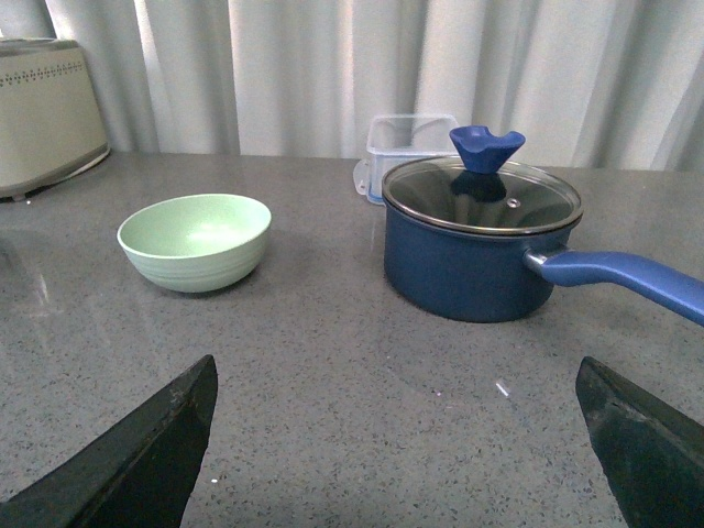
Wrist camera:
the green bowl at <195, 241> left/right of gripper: left
